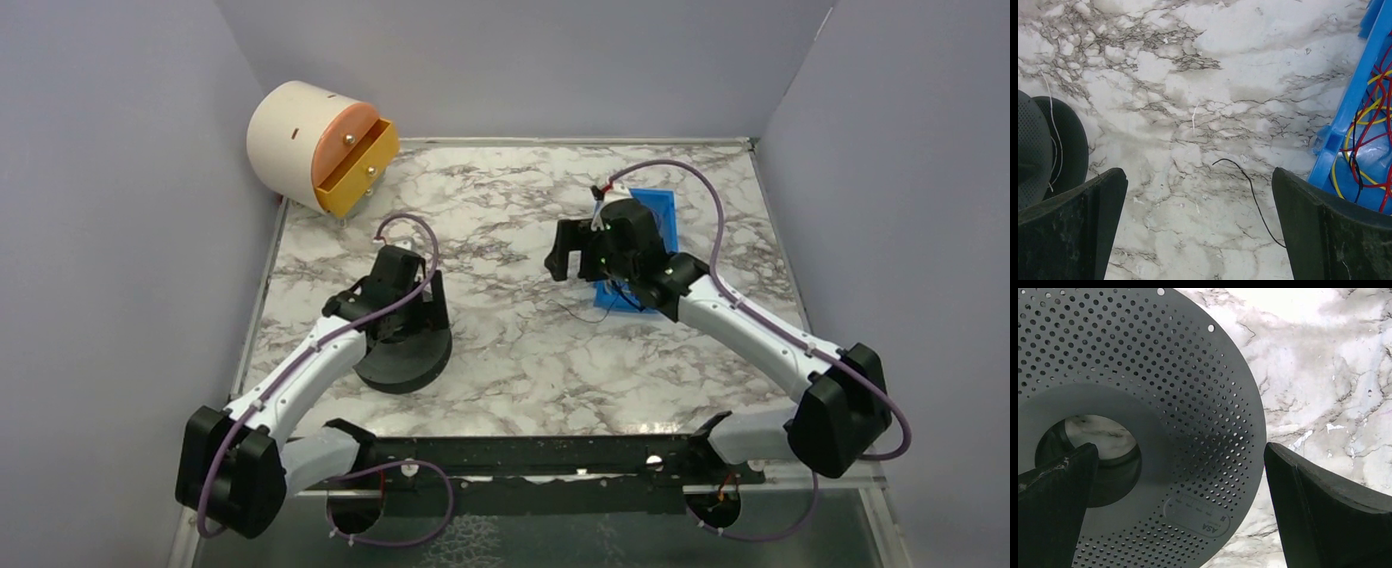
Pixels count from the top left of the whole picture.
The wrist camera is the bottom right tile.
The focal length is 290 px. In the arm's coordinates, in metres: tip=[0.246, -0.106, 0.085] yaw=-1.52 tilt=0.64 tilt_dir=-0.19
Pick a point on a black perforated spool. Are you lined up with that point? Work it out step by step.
Black perforated spool: at (1112, 350)
Where the gripper would land, going straight down: (1179, 443)
Error right in the picture ~ -0.032 m
Error up in the picture ~ 0.051 m
Picture right, in the arm's axes = (cos(yaw), sin(yaw)) = (cos(-1.52), sin(-1.52)) = (0.051, -0.999)
Picture up, in the arm's axes = (-sin(yaw), cos(yaw)) = (0.999, 0.051)
Move = error right * picture right + error up * picture up = -0.032 * (0.051, -0.999) + 0.051 * (0.999, 0.051) = (0.049, 0.035) m
New position = tip + move = (0.246, -0.106) + (0.049, 0.035) = (0.295, -0.071) m
Distance to move = sqrt(0.049**2 + 0.035**2) = 0.060 m
Lined up (within 0.02 m)? 0.060 >= 0.02, so no
